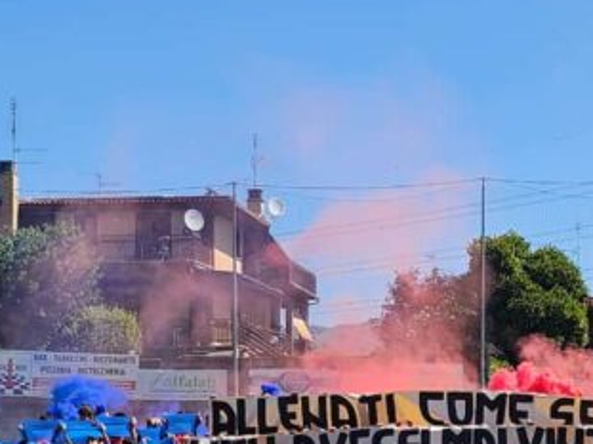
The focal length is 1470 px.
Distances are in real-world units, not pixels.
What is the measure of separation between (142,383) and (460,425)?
26.9 m

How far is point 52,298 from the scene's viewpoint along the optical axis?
53923 mm

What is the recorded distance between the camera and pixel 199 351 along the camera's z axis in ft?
183

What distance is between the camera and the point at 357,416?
70.7 feet

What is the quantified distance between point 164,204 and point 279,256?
10.9 meters

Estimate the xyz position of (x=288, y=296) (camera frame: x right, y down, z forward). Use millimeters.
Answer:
(-346, 3373, 66515)

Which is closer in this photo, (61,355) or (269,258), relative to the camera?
(61,355)

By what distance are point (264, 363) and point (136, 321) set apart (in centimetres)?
523

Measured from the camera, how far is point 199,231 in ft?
186

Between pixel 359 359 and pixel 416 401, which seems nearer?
pixel 416 401

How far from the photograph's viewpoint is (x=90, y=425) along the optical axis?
22.3m

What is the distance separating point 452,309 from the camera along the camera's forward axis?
186 ft

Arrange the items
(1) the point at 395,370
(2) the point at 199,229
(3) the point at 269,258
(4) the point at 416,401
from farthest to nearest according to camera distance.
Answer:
(3) the point at 269,258, (2) the point at 199,229, (1) the point at 395,370, (4) the point at 416,401

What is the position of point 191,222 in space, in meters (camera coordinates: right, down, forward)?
(-3.65, 0.01, 51.56)

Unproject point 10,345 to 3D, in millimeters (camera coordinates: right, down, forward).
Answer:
(-10479, 4567, 54391)

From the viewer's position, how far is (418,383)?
40.0 meters

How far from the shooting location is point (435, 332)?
182 feet

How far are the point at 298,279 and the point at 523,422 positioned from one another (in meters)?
51.9

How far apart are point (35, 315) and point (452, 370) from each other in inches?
672

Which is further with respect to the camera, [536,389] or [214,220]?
[214,220]

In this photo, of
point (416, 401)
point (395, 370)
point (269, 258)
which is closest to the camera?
point (416, 401)

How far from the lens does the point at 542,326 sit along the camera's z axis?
56.8 m

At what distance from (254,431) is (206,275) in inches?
1410
